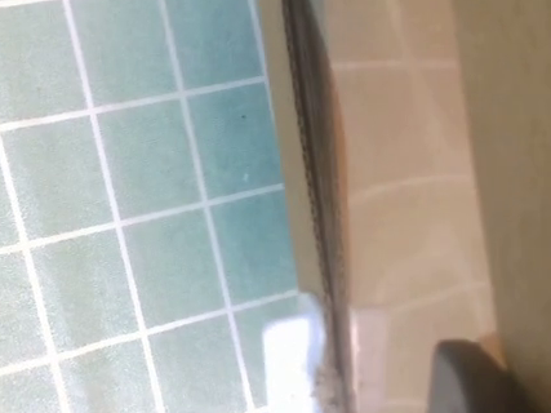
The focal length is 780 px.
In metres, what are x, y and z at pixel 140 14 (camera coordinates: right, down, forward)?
(-0.058, -0.082, 0.337)

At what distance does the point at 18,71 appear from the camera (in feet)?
1.051

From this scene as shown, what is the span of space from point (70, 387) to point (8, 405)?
0.026 m

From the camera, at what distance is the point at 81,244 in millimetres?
325

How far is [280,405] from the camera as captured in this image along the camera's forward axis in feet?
1.143

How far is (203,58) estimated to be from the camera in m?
0.345

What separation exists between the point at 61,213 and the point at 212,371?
0.095 m

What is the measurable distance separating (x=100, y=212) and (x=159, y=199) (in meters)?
0.026

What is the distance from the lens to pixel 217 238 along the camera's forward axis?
1.125 feet

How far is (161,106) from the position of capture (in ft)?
1.109

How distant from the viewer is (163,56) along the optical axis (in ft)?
1.112

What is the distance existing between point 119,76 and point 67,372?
0.128 metres

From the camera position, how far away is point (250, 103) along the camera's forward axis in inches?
13.82

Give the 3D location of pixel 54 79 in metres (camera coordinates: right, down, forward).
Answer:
(-0.092, -0.053, 0.325)

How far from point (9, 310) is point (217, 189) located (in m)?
0.103

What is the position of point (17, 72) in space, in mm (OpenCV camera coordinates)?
(-107, -55, 320)

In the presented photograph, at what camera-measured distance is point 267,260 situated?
13.77 inches

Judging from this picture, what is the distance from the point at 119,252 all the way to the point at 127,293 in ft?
0.060
